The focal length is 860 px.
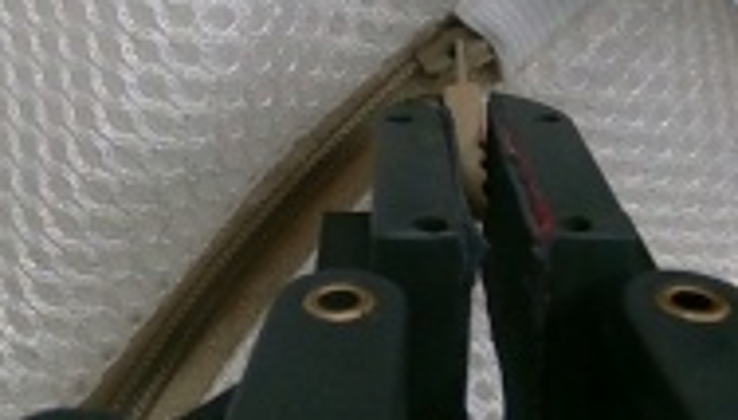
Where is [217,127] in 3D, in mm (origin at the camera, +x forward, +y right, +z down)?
(125, -22, -12)

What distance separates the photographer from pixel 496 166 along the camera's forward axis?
9.6 centimetres

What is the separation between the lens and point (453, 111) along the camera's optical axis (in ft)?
0.380

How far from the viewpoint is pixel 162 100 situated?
126mm

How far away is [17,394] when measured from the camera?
12.0 centimetres

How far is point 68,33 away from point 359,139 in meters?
0.050

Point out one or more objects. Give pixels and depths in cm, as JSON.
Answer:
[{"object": "zipper", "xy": [237, 280], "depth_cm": 11.7}]

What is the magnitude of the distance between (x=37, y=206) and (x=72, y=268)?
14 millimetres

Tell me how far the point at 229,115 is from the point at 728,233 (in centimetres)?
9.3

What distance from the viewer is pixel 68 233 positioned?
126mm

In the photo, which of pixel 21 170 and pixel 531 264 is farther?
pixel 21 170

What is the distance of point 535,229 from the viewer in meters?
0.079

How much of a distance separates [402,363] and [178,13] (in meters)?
0.085

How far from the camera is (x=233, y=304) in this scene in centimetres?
11.6

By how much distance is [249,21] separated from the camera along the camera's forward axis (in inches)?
5.22

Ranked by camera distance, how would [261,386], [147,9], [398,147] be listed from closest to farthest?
[261,386] → [398,147] → [147,9]

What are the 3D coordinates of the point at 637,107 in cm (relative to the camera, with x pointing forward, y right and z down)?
(14.9, 4.8, -1.8)

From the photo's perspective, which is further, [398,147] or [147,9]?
[147,9]
